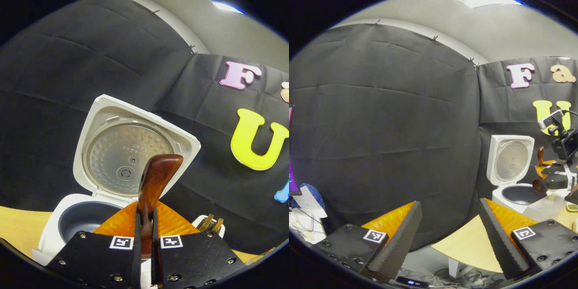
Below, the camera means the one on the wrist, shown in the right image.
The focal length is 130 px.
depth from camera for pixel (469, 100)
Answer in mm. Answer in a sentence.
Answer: Along the camera's viewing axis, pixel (469, 100) is 1123 millimeters out.
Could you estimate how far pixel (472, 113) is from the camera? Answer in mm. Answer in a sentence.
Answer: From where the picture was taken, pixel (472, 113) is about 1146 millimeters away.
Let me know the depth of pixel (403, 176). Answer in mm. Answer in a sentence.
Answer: The depth of pixel (403, 176) is 774 millimeters.
